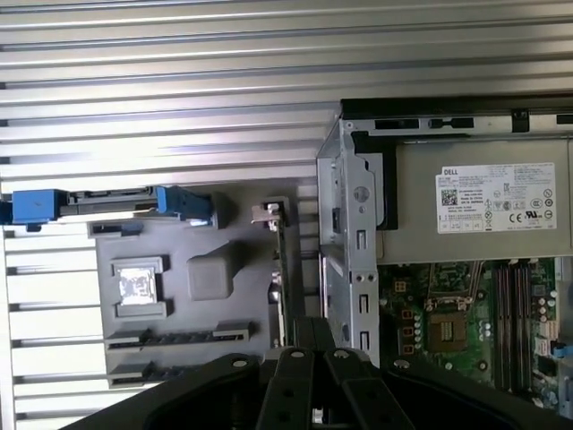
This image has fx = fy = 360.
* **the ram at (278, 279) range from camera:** 0.299 meters.
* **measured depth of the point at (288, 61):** 0.377 meters.
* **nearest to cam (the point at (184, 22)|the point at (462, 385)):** The point at (462, 385).
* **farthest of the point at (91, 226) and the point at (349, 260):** The point at (91, 226).
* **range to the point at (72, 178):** 0.378 meters.
